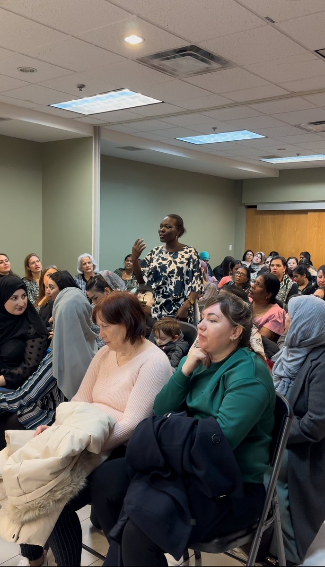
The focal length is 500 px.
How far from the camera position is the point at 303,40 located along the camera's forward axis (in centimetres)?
386

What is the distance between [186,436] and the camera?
1651 mm

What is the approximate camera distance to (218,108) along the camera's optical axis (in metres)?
5.98

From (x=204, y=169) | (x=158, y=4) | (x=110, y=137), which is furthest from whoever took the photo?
(x=204, y=169)

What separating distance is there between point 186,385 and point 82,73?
3.80 meters

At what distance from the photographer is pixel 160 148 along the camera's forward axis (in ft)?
28.0

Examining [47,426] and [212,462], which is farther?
[47,426]

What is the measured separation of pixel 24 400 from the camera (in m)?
2.59

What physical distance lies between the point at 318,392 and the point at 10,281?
1748 millimetres

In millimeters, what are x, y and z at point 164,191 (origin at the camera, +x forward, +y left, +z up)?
(10703, -50, 1963)

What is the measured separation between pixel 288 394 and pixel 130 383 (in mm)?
757

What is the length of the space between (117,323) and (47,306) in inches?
90.6

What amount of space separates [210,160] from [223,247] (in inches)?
126

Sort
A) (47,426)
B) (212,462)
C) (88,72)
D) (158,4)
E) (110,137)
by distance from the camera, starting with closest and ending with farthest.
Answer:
(212,462) < (47,426) < (158,4) < (88,72) < (110,137)

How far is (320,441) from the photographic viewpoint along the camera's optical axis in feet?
7.33

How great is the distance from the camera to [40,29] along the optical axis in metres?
3.74

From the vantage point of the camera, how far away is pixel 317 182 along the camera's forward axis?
10883 mm

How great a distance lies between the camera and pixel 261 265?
957 centimetres

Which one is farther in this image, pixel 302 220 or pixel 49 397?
pixel 302 220

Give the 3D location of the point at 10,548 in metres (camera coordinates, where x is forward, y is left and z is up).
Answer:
(2.31, 0.70, -1.22)

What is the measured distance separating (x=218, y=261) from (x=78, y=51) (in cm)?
857

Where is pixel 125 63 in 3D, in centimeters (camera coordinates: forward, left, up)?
(448, 33, 197)

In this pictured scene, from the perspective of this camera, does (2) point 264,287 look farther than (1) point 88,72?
No
